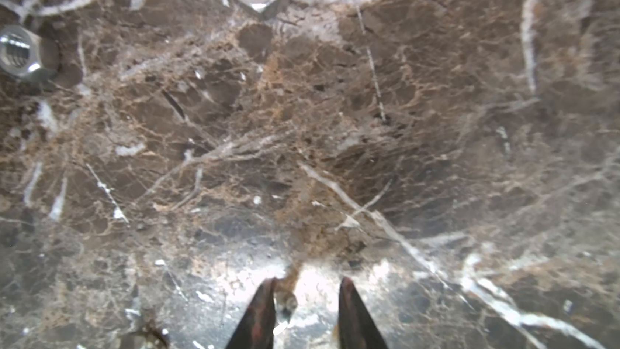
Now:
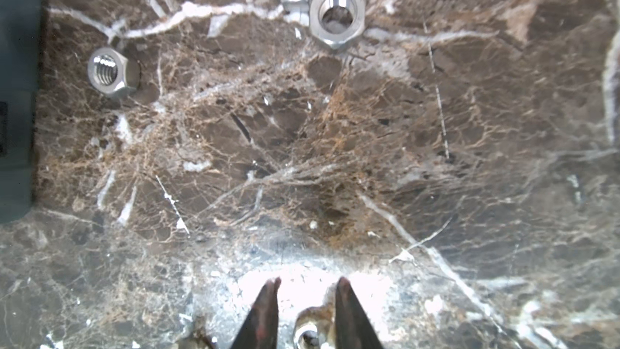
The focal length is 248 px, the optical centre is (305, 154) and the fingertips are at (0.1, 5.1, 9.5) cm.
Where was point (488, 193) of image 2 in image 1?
[424, 151]
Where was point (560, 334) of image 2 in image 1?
[499, 282]
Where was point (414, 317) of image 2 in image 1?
[364, 282]
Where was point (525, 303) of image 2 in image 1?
[467, 257]
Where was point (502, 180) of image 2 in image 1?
[436, 137]
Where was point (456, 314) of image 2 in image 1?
[403, 275]
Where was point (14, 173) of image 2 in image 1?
out of view
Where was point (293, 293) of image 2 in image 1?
[243, 273]
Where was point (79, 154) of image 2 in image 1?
out of view
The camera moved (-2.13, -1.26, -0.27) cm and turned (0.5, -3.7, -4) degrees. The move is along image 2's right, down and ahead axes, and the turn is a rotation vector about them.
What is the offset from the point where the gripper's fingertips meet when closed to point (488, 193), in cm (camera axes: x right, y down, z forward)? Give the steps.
Match in image 1: (424, 151)
Lens distortion: small
Without the rotation = (424, 151) rotated by (-0.5, 3.7, 4) degrees = (444, 162)
Disparity in x = 444 - 488 = -44 px
Pixels from centre = 444 - 305 = 139 px
Depth = (focal length · move right - pixels from centre · move ahead) / disparity = (248 · (-2.13) - 139 · (-0.27)) / (-44) = (-528.24 - (-37.53)) / (-44) = -490.71 / (-44) = 11.2 cm
Right of the camera = (x - centre x) · depth / focal length = (488 - 305) · 11.2 / 248 = 8.3 cm
Down from the camera = (y - centre y) · depth / focal length = (193 - 154) · 11.2 / 248 = 1.8 cm
From the fingertips = (right, down, depth) - fingertips = (8.3, 1.8, 11.2) - (0.1, 5.1, 9.5) = (8.2, -3.3, 1.7) cm
Between the fingers? no
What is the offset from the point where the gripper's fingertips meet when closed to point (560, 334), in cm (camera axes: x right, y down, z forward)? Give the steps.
Match in image 1: (499, 282)
Lens distortion: small
Without the rotation = (499, 282) rotated by (-0.5, 3.7, 4) degrees = (517, 306)
Disparity in x = 517 - 560 = -43 px
Pixels from centre = 517 - 305 = 212 px
Depth = (focal length · move right - pixels from centre · move ahead) / disparity = (248 · (-2.13) - 212 · (-0.27)) / (-43) = (-528.24 - (-57.24)) / (-43) = -471 / (-43) = 11.0 cm
Right of the camera ≈ 11.3 cm
Down from the camera ≈ 7.5 cm
From the fingertips = (right, down, depth) - fingertips = (11.3, 7.5, 11.0) - (0.1, 5.1, 9.5) = (11.2, 2.4, 1.5) cm
Between the fingers? no
